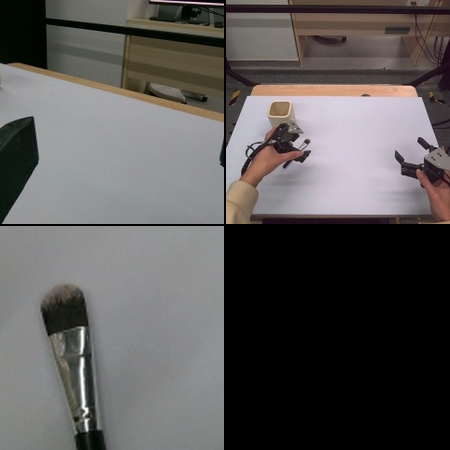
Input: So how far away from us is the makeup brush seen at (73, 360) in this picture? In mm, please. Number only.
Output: 168
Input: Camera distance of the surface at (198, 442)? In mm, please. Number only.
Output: 160
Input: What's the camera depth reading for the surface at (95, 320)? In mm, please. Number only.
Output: 179
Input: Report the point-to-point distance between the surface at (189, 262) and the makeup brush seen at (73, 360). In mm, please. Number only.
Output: 73
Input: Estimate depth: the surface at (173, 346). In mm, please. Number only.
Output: 173
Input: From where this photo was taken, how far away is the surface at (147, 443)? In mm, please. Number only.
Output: 161
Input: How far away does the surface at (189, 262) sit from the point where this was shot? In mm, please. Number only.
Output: 185
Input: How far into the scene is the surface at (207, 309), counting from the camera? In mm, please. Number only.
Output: 177
